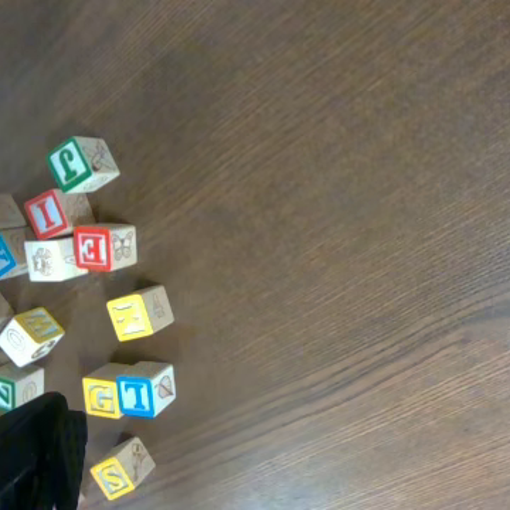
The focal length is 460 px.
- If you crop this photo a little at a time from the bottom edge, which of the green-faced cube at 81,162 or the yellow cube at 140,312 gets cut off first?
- the yellow cube
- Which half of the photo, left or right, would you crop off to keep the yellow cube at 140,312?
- right
